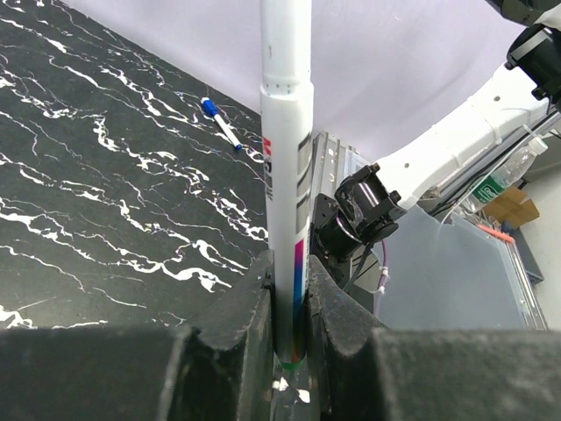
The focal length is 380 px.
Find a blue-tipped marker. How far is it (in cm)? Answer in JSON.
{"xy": [208, 105], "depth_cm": 62.2}
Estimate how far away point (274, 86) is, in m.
0.070
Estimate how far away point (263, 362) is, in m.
0.089
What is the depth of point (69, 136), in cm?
46.0
